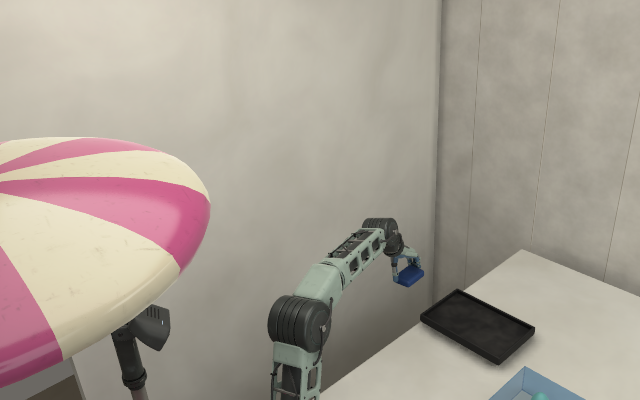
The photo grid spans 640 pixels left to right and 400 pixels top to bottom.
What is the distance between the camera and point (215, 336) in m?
2.028

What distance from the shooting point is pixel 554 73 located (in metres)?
2.036

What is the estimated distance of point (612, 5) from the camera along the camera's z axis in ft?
5.961

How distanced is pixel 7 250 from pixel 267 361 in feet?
5.705

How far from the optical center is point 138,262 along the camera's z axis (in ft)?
2.075

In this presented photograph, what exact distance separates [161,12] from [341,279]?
0.836 metres

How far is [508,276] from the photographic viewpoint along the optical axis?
2.158m

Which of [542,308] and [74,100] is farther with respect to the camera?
[542,308]

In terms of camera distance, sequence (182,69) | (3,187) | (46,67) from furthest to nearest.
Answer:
(182,69)
(46,67)
(3,187)

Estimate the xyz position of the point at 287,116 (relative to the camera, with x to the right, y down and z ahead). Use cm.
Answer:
(-10.7, -27.4, 193.8)

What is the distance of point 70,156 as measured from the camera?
814mm

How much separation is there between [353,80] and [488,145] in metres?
0.645

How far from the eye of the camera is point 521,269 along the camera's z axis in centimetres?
219.1

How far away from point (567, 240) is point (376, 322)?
35.48 inches

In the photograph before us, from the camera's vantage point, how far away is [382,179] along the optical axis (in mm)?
2374

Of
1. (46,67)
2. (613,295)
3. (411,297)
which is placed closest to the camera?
(46,67)

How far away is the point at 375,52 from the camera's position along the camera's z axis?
2.121m

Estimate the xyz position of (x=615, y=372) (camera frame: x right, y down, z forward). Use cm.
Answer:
(85.7, 50.0, 171.2)

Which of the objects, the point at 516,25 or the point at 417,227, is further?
the point at 417,227

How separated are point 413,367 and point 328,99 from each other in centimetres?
92.6

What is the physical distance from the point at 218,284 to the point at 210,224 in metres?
0.227

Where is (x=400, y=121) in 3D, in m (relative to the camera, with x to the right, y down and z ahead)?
(0.319, -0.311, 2.336)

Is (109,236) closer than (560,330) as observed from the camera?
Yes
